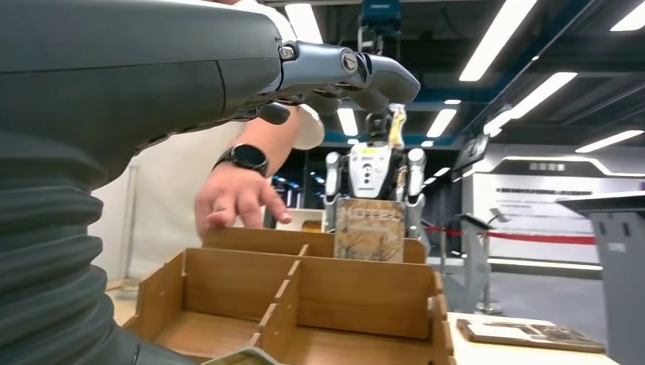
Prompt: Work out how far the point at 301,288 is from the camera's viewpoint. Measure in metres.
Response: about 0.244 m

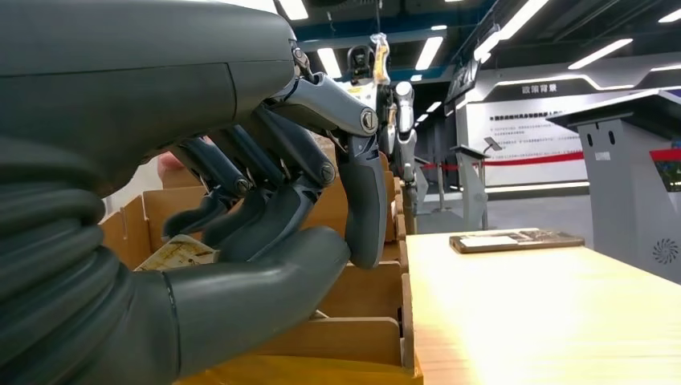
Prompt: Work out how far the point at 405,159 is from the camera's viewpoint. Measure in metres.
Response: about 2.224 m

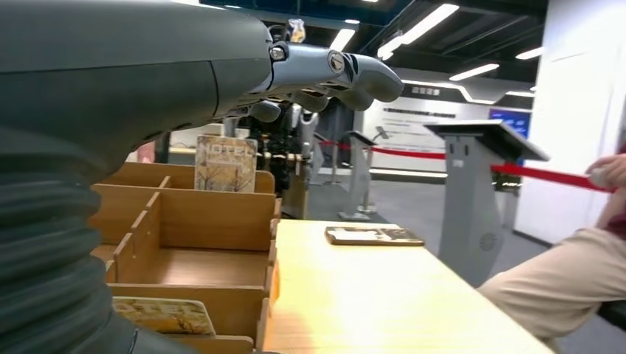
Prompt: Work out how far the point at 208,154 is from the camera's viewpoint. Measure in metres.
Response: about 0.274 m

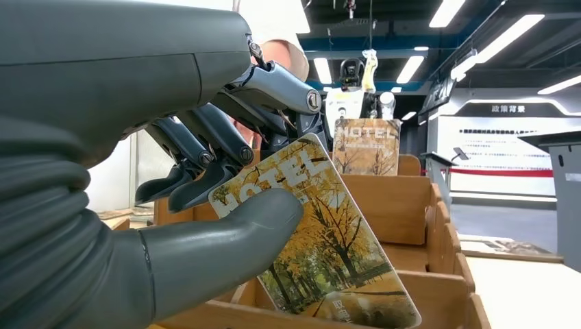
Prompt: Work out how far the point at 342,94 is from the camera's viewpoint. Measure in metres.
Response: about 2.225 m

